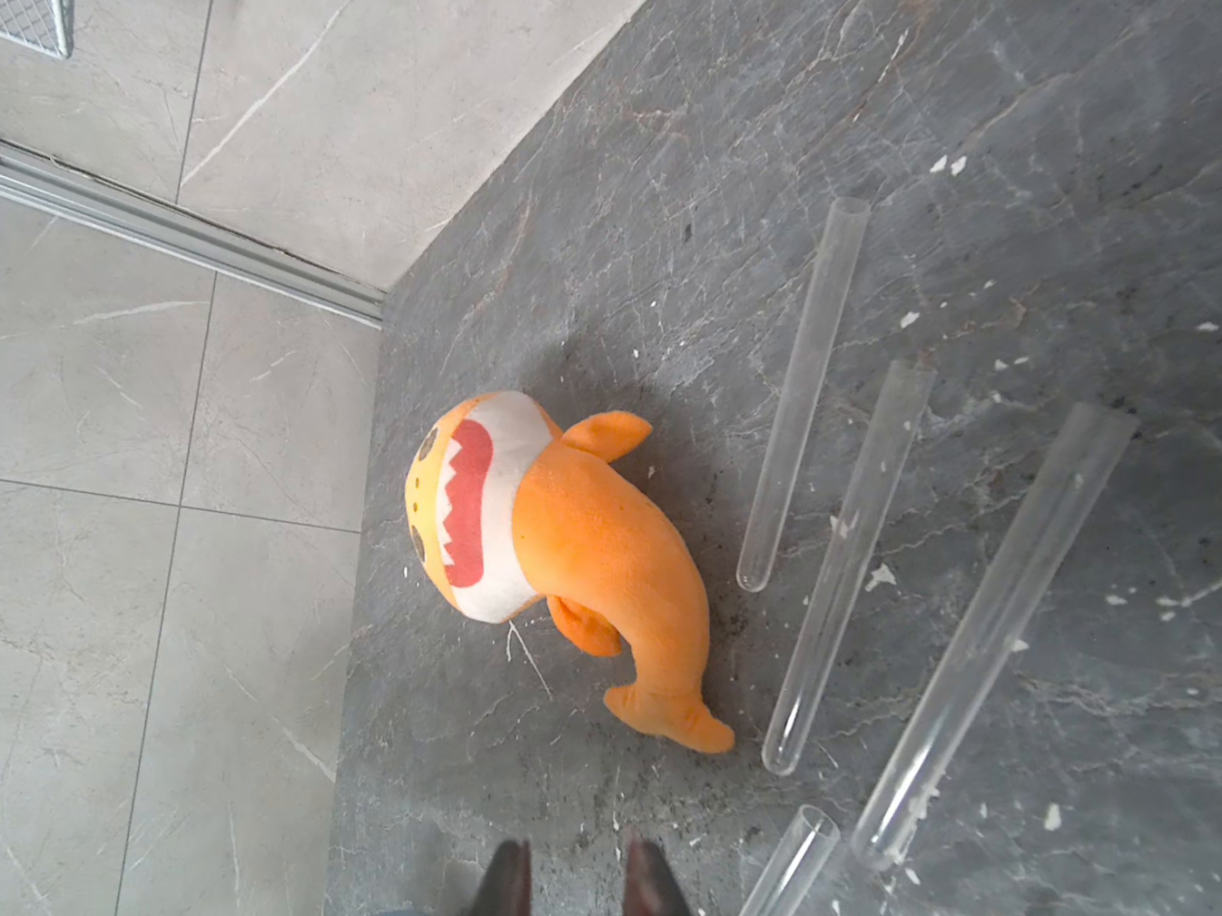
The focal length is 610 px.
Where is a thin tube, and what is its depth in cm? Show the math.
Pixel: (1083, 455)
Edges: (864, 863), (1108, 410)
Apparent size = √((1108 − 864)² + (863 − 410)²) = 515 px
True size ≈ 15.4 cm
Depth = focal length × true size / apparent size = 610 × 15.4 / 515 = 18.2 cm
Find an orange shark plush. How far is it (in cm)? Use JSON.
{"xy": [533, 523], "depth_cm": 28.4}
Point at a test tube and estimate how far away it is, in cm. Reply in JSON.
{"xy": [842, 239], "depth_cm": 24.1}
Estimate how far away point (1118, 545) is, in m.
0.169
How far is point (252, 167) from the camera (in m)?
0.595
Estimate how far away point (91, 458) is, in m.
0.615
